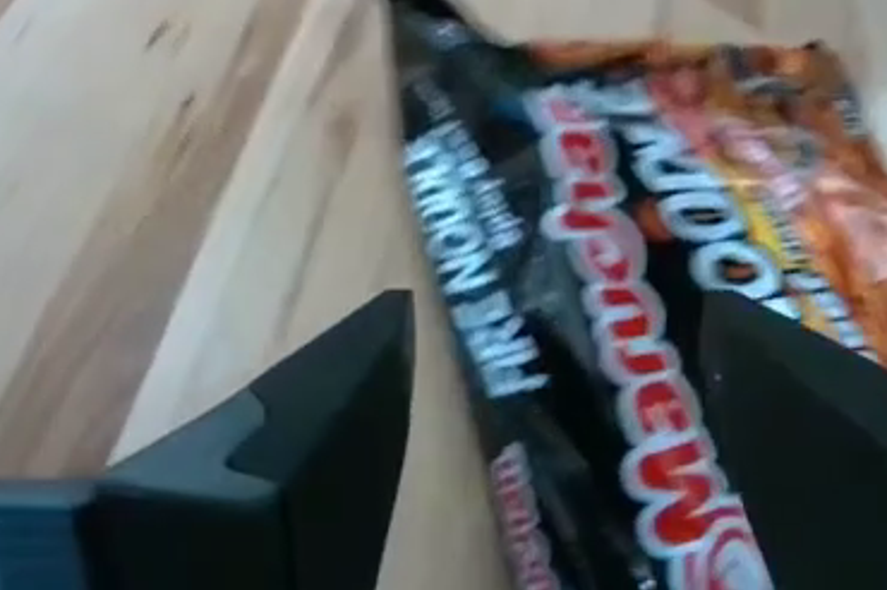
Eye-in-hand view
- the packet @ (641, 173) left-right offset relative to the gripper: Right: 15 mm.
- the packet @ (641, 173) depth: 138 mm.
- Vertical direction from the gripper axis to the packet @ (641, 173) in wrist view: Up.
